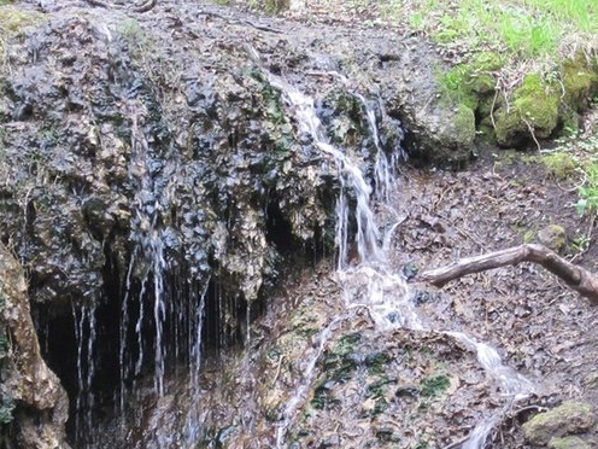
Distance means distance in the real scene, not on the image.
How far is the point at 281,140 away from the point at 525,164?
2687 millimetres

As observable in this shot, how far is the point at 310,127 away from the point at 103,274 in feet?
8.22

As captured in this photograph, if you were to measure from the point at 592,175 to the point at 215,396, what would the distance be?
13.5 feet

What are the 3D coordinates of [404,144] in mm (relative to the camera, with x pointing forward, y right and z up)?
(8681, 1102, 839)

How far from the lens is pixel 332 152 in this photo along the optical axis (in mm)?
7823

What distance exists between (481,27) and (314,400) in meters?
5.11

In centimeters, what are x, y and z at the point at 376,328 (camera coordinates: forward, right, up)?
(694, 65, -88)

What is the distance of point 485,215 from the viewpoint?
26.5 ft

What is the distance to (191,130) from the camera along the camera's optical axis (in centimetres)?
706

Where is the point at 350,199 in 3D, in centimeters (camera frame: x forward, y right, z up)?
(783, 48, 23)

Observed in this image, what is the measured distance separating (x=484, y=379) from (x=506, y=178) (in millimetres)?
2832

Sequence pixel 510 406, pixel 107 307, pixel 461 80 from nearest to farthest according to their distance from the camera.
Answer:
1. pixel 510 406
2. pixel 107 307
3. pixel 461 80

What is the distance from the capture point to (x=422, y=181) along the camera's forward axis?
8.54 m

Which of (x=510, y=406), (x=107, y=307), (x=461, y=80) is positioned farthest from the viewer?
(x=461, y=80)

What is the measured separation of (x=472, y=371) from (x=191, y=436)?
2353mm

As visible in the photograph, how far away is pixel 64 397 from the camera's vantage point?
595 centimetres

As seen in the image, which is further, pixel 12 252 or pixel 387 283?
pixel 387 283

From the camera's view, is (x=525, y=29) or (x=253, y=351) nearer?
(x=253, y=351)

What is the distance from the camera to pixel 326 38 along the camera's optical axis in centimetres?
919

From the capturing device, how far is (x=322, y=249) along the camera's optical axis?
769 centimetres

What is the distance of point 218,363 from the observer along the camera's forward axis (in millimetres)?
7197

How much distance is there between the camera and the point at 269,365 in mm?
6973

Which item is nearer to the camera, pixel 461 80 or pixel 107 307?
pixel 107 307
